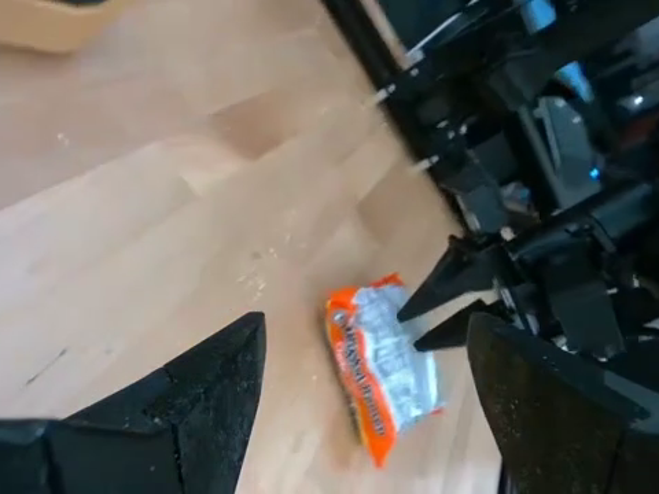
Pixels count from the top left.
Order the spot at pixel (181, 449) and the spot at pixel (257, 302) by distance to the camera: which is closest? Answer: The spot at pixel (181, 449)
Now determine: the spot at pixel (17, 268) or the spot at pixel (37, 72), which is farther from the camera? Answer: The spot at pixel (37, 72)
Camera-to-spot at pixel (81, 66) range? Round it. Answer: 11 inches
